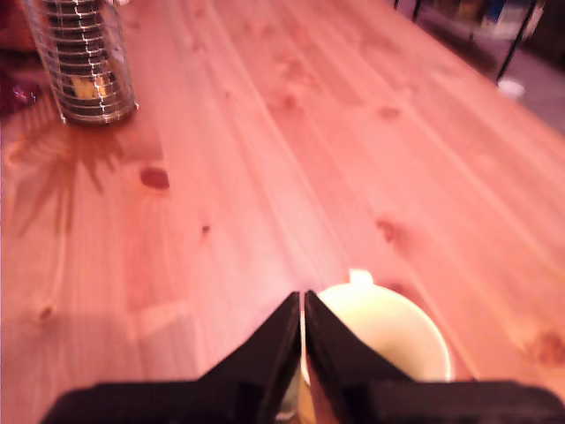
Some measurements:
Input: quick q: the point at (x=95, y=337) under 10cm from the cam? (yes/no)
Output: No.
Input: Please tell me the depth of the cup at (x=388, y=340) as seen from the camera.
Output: 25.7cm.
Input: Tell me the distance from the viewpoint to the point at (x=357, y=287).
Output: 24.1cm.
Input: Please determine whether the point at (x=312, y=38) is closer to the camera than the point at (x=536, y=12). (yes/no)
Output: Yes.
Input: Could you estimate how far the point at (x=96, y=143) is from the camera?
Output: 44.8cm.
Input: Give me the direct distance from the point at (x=96, y=143) to the cup at (x=388, y=340).
Output: 37.3cm.
Input: Is the point at (x=398, y=17) more remote from the camera than the point at (x=30, y=331)? (yes/no)
Output: Yes.
